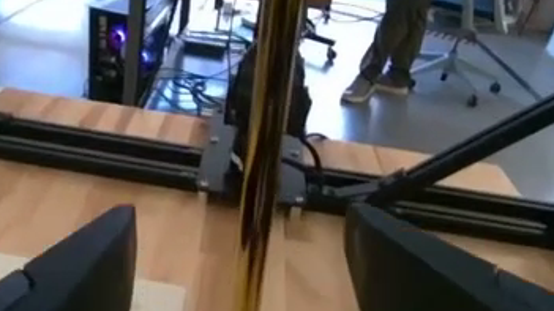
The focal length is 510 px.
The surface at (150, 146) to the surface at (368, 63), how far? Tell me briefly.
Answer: Looks like 2.75 metres.
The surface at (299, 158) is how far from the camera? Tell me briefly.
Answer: Roughly 0.62 metres.
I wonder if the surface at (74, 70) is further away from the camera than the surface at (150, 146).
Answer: Yes.
